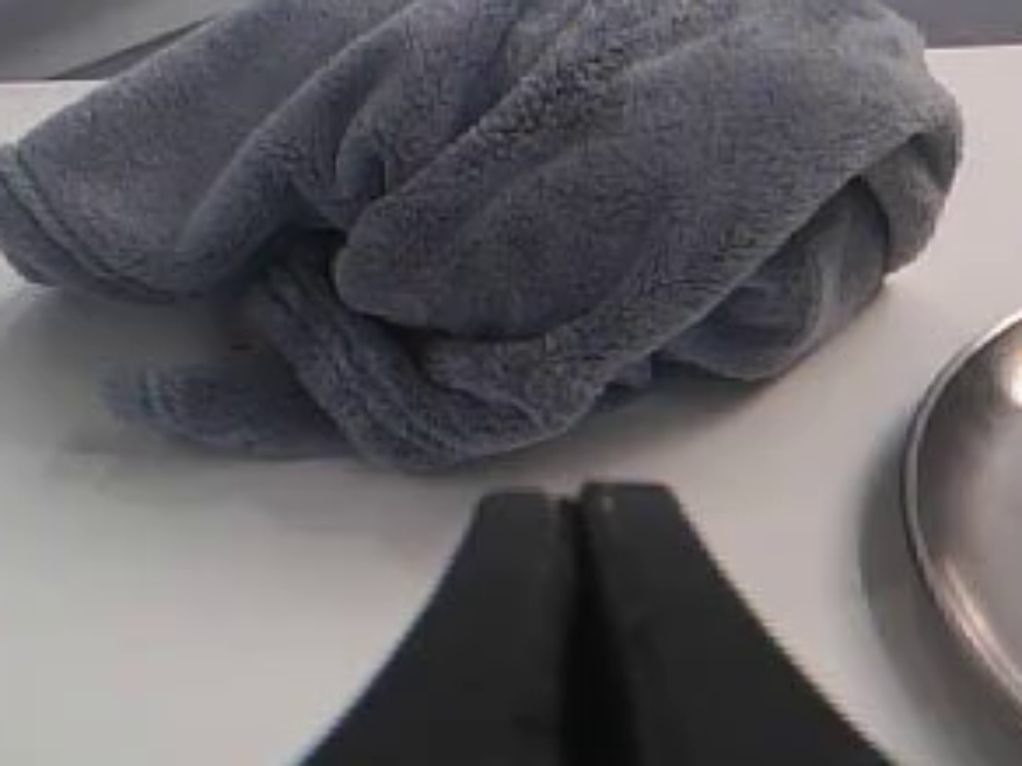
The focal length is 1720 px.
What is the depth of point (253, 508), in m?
0.44
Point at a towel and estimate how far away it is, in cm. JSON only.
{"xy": [502, 180], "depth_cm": 41.7}
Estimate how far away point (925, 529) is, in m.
0.41
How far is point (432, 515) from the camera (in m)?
0.44
